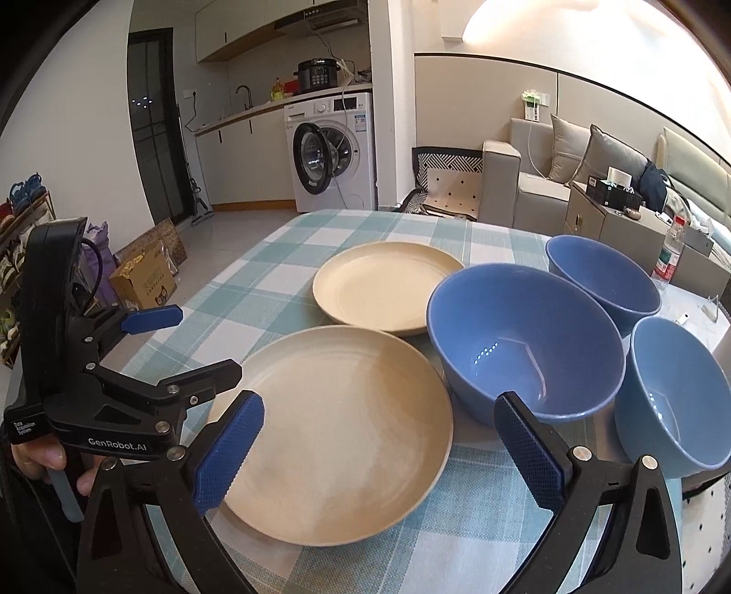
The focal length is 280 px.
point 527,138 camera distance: 140.1 cm.
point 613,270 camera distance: 28.5 cm.
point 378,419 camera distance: 22.2 cm.
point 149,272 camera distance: 104.0 cm.
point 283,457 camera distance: 19.5 cm.
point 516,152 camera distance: 113.6 cm.
